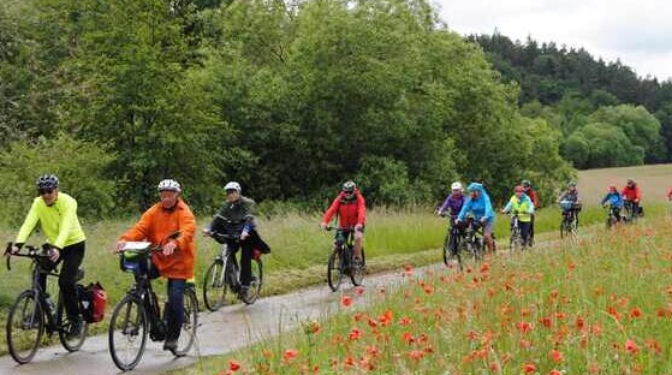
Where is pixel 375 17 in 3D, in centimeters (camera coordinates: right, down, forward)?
(161, -689, 3508)

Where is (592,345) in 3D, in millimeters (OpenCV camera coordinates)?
(1504, 928, 5100)

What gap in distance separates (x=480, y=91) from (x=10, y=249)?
3582 cm

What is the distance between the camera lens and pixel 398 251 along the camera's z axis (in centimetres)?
2267

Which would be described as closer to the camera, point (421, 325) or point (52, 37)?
point (421, 325)

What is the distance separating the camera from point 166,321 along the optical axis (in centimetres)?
978

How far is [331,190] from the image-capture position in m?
33.9

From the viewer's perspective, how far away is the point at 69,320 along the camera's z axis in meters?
10.4

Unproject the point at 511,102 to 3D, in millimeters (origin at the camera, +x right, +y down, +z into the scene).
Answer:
(9662, -4665, 47626)

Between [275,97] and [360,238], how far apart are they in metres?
18.5

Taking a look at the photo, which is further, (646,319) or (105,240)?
(105,240)

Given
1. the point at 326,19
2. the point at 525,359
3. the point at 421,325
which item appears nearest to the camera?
the point at 525,359

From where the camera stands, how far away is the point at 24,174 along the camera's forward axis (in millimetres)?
12493

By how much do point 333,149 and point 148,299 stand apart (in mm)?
24744

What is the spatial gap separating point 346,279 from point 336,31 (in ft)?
59.0

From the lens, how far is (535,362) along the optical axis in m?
5.36

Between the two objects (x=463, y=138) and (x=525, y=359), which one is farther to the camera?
(x=463, y=138)

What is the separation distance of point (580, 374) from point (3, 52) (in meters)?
8.95

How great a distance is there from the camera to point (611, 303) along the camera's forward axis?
673 cm

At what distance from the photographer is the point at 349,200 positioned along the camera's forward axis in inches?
629

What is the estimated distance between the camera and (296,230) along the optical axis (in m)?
21.4

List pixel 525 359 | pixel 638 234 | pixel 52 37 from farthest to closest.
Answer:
pixel 52 37 → pixel 638 234 → pixel 525 359

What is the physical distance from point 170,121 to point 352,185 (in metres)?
11.5
